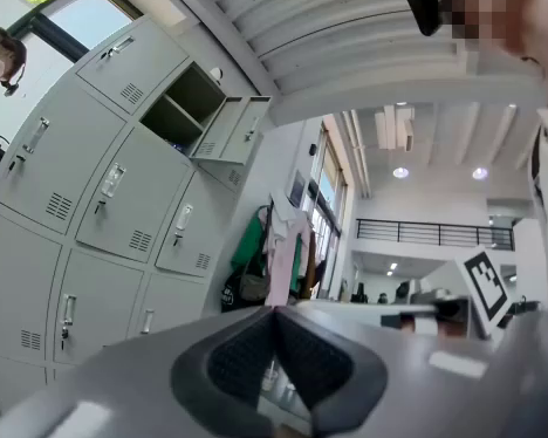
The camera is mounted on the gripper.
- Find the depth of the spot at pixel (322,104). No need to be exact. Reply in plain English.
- Roughly 1.5 m from the viewpoint.
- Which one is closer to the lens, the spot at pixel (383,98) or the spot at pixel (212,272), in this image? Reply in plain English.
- That's the spot at pixel (212,272).
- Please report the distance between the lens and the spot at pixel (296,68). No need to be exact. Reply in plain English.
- 1.4 m.
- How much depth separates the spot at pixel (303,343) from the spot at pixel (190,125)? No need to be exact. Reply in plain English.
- by 0.7 m
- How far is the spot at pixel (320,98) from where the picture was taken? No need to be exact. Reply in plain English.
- I'd say 1.5 m.
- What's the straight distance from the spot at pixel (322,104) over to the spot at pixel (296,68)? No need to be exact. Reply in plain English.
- Close to 0.4 m.
